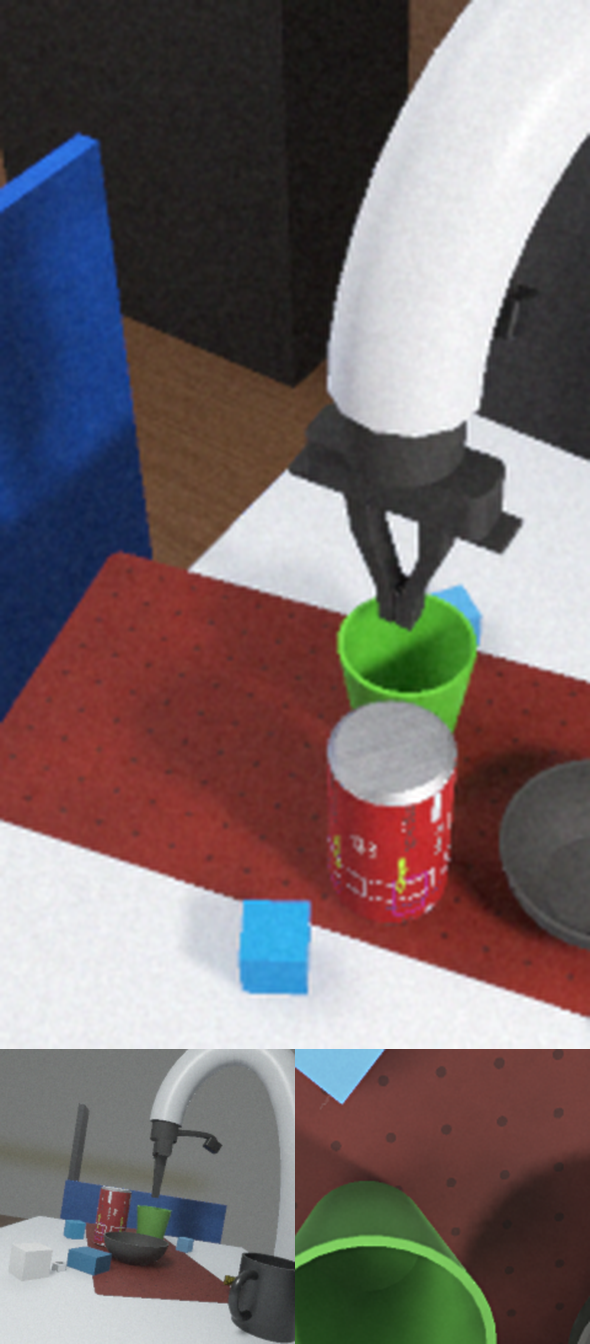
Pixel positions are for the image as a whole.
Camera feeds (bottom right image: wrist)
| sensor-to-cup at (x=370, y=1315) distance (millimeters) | 245 |
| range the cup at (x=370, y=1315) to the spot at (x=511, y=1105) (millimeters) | 107 |
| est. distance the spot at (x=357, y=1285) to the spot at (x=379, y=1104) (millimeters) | 83 |
